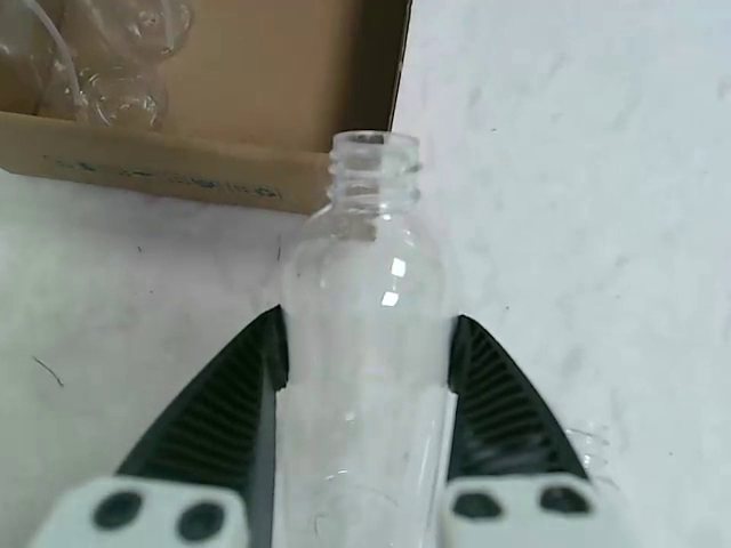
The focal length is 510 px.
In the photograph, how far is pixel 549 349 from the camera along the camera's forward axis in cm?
20.4

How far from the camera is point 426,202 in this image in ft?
0.730

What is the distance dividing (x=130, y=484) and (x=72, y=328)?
14.6cm

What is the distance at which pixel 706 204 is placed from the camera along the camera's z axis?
22.4 cm

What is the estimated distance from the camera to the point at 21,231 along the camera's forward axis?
0.681 feet

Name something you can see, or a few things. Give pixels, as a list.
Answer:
- bottle (363,228)

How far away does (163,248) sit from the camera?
0.208m

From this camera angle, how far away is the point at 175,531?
0.229ft

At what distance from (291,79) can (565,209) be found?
13.6 cm

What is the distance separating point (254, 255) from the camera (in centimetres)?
21.0

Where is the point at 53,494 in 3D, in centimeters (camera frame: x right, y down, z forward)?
(-11.6, 7.9, 18.4)

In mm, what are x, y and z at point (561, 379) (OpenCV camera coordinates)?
(72, 41, 201)

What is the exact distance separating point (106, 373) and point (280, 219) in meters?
0.088

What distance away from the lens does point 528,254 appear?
0.710 ft

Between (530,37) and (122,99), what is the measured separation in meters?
0.189
